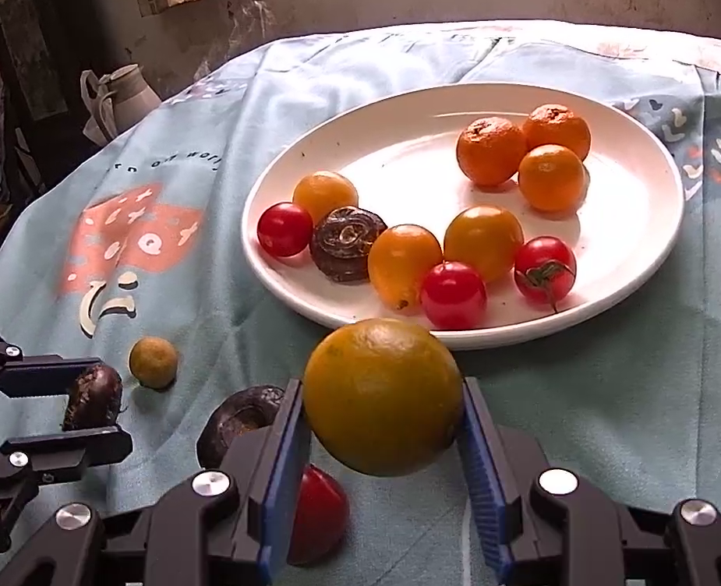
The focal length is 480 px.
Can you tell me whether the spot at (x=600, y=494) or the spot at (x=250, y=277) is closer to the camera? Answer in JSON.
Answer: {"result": "spot at (x=600, y=494)"}
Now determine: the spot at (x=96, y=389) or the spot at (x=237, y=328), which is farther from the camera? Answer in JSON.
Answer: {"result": "spot at (x=237, y=328)"}
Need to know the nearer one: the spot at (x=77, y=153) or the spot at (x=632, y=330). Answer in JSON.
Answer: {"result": "spot at (x=632, y=330)"}
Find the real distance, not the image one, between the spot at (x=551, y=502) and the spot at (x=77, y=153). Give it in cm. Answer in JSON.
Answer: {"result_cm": 183.6}
